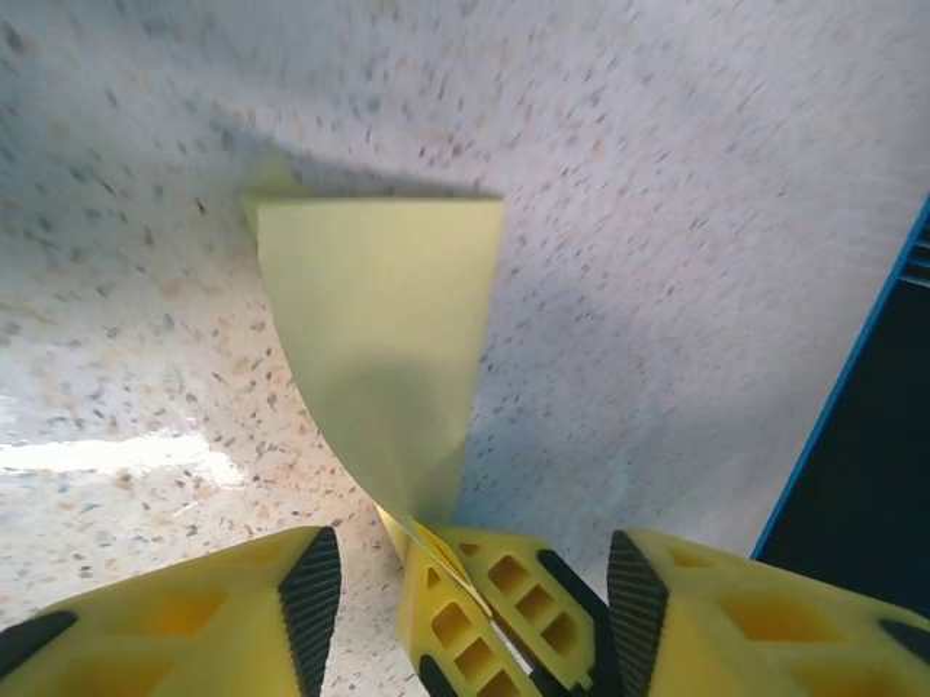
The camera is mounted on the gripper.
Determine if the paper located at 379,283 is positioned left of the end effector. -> Yes
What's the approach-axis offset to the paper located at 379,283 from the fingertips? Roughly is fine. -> 8 centimeters
